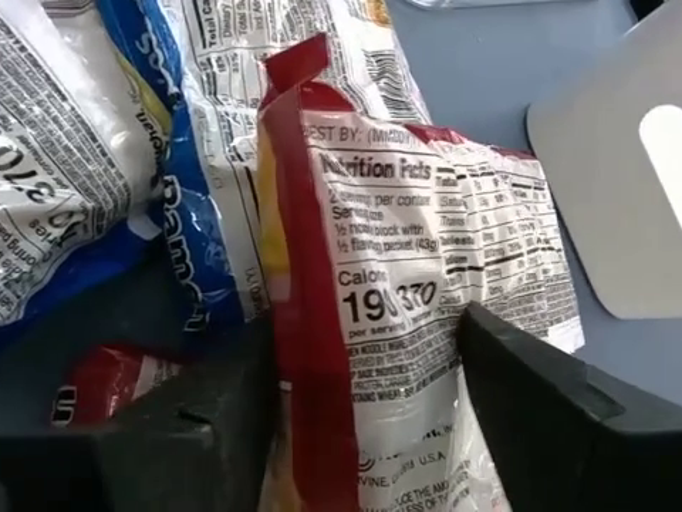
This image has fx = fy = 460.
Which of point [506, 259] or point [414, 160] is the shorter distance from the camera?
A. point [414, 160]
B. point [506, 259]
A.
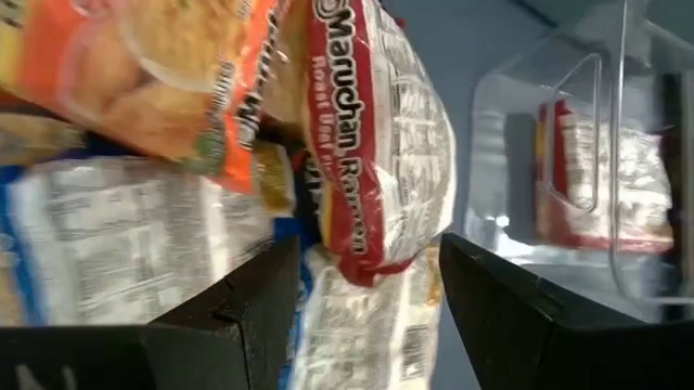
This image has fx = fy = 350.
Which of point [162, 258] or point [505, 30] is the shorter distance from the camera?
A. point [162, 258]
B. point [505, 30]
A.
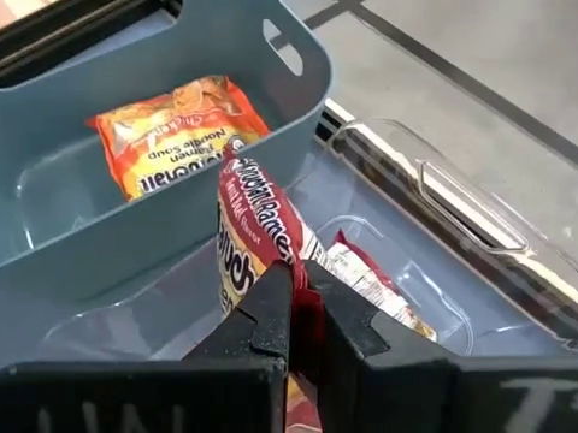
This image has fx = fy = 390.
Which of point [316, 117] or point [337, 368] is the shorter distance from the camera?
A. point [316, 117]
B. point [337, 368]
B.
